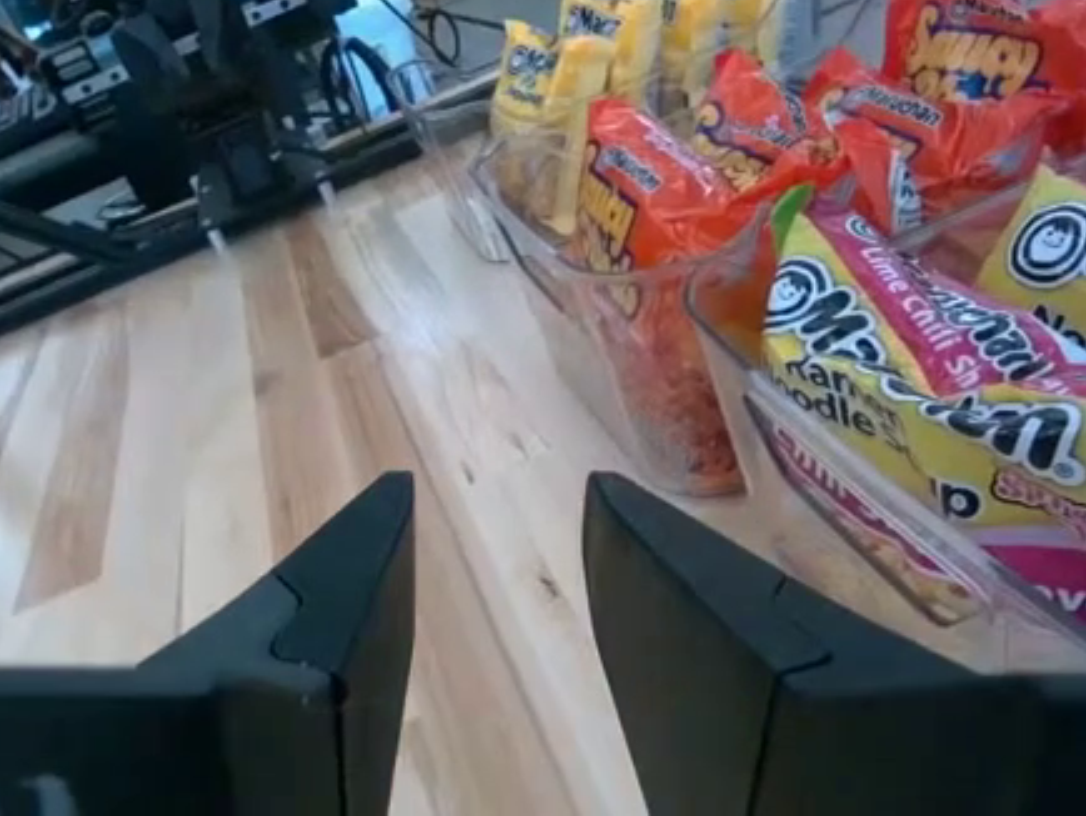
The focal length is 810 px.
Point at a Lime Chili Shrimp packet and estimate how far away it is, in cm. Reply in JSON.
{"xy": [1052, 451], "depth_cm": 14.2}
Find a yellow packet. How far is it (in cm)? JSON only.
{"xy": [606, 16], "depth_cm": 51.3}
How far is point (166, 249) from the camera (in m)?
0.71
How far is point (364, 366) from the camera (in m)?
0.46
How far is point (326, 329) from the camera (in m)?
0.51
